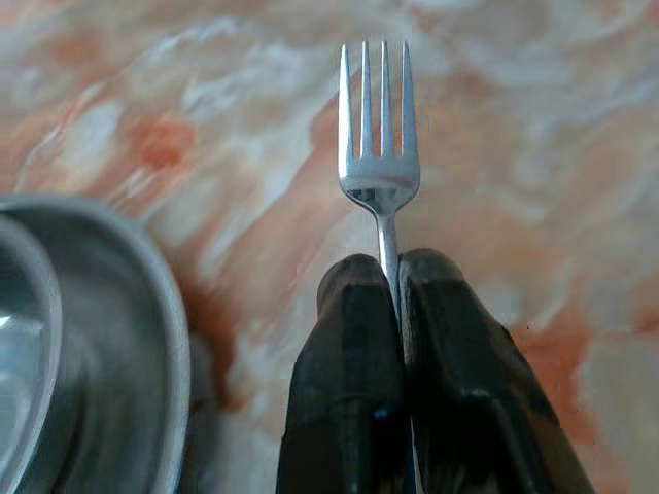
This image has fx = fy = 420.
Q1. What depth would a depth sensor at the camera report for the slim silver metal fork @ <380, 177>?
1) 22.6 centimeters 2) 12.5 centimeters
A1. 2) 12.5 centimeters

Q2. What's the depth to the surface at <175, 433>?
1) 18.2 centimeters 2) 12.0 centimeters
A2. 2) 12.0 centimeters

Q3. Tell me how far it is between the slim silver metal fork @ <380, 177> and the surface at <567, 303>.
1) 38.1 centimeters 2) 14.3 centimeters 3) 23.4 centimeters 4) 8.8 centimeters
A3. 4) 8.8 centimeters

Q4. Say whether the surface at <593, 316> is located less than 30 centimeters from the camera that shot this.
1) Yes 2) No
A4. 1) Yes

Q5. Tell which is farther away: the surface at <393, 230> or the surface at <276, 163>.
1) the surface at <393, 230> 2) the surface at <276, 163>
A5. 2) the surface at <276, 163>

